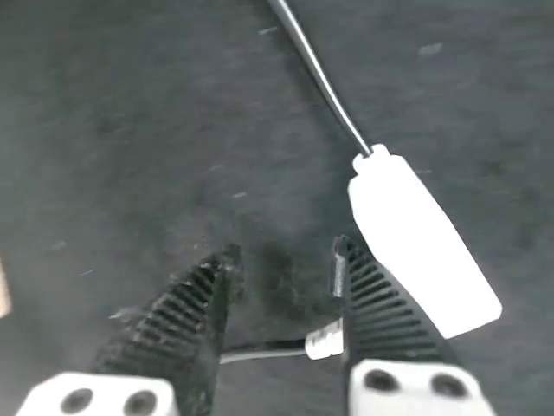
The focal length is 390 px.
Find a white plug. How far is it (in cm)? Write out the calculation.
Position in the image: (424, 250)
Edges: (357, 156), (473, 329)
Span in pixels = √((473 − 357)² + (329 − 156)²) = 208 px
Physical span ≈ 6.3 cm
Distance = focal length × physical span / span in pixels = 390 × 6.3 / 208 = 11.8 cm
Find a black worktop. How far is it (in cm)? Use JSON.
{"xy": [113, 113], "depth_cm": 12.9}
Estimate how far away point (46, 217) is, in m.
0.155
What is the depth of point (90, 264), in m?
0.163
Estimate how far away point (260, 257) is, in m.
0.148
